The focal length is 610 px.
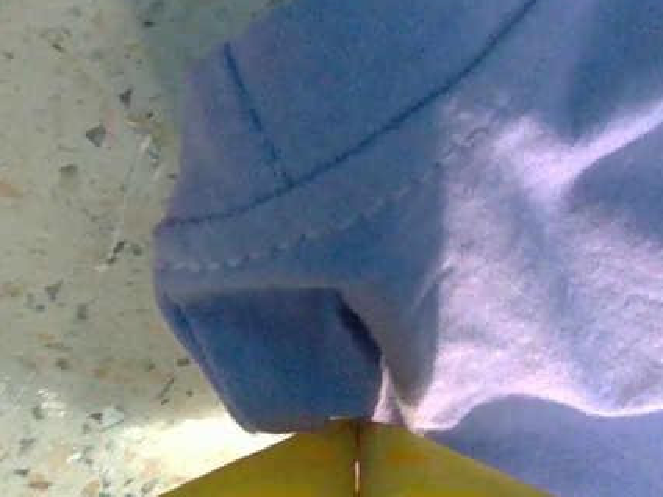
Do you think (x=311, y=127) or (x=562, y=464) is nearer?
(x=311, y=127)

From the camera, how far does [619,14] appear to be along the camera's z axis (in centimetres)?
9.8

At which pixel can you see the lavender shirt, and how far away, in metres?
(601, 203), 0.104 metres

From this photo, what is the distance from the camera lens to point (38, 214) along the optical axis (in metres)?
0.091

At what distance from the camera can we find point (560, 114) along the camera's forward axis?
98mm

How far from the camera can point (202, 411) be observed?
0.105 metres

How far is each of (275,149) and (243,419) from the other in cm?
4.3

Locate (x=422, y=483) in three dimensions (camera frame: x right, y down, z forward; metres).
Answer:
(0.011, 0.027, 0.071)

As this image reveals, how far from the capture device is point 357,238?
0.321ft

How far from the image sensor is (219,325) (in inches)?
3.84

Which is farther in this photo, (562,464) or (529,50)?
(562,464)

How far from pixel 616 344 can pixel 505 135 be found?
0.149 ft

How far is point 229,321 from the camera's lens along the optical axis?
0.321 feet

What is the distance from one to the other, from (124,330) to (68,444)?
0.073ft

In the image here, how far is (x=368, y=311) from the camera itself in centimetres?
10.1

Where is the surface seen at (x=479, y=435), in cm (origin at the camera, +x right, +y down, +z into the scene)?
(2.8, 3.5, 11.4)

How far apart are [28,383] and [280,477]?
49mm
